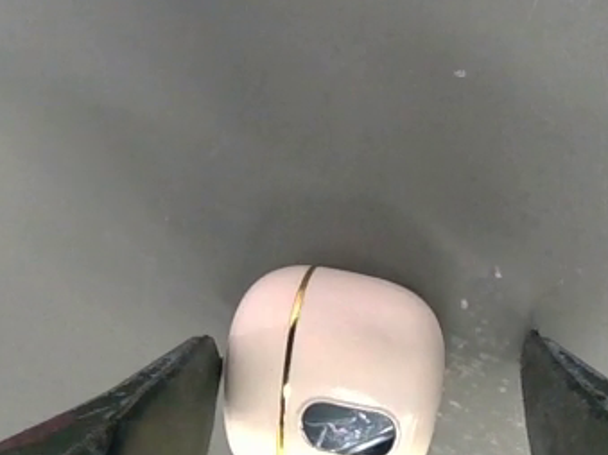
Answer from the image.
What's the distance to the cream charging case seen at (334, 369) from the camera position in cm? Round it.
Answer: 13
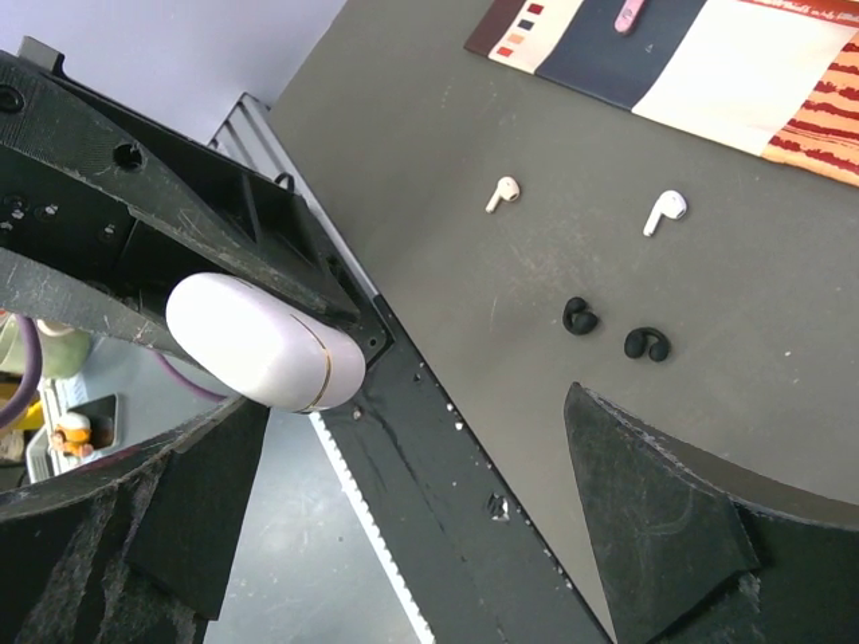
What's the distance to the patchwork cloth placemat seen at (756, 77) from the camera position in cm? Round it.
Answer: 33
